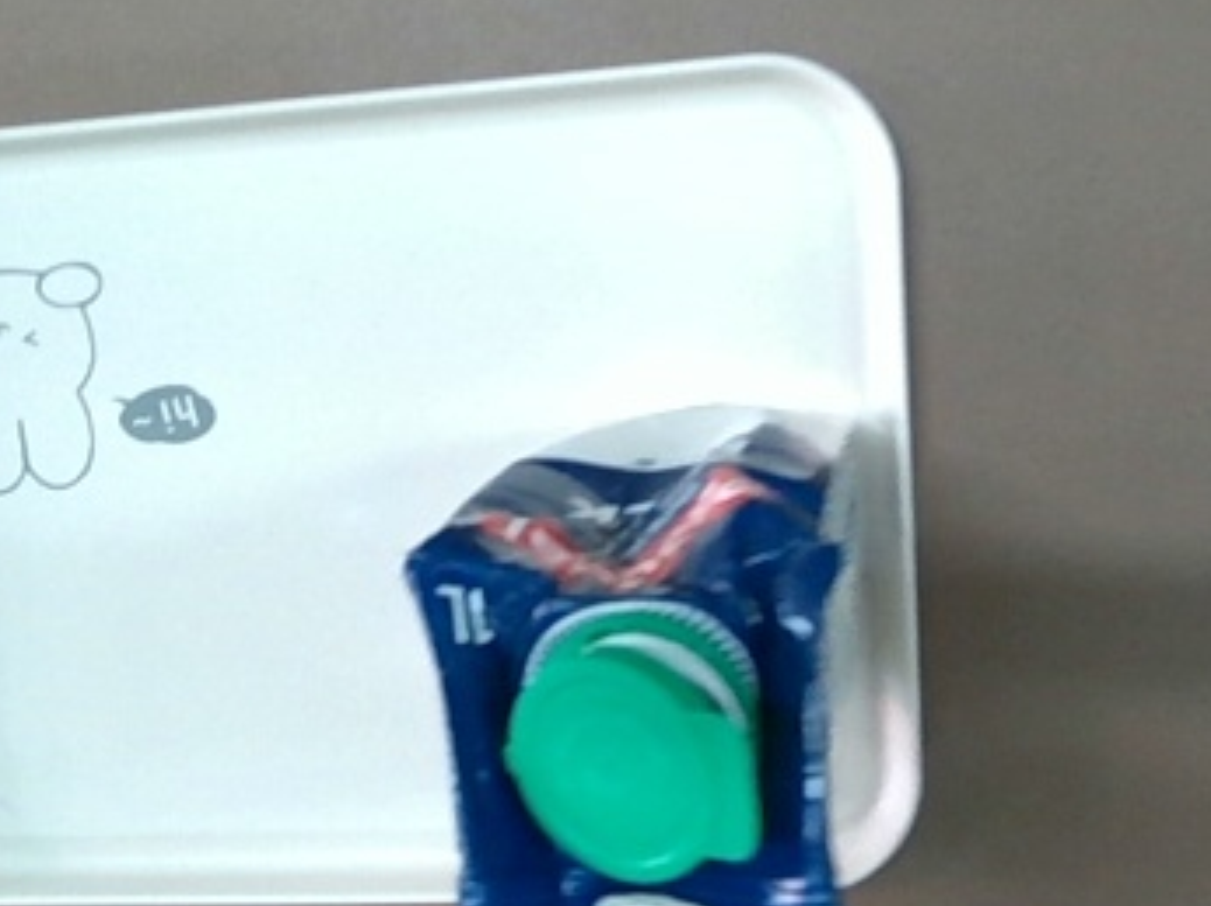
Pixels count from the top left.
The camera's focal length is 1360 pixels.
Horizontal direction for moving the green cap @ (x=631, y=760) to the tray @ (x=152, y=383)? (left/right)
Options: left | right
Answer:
left
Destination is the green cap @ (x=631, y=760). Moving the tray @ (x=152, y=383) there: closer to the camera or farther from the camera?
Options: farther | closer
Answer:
closer
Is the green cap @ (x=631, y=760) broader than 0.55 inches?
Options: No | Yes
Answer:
Yes
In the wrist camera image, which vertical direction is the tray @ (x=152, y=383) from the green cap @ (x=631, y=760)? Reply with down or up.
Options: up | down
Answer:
up
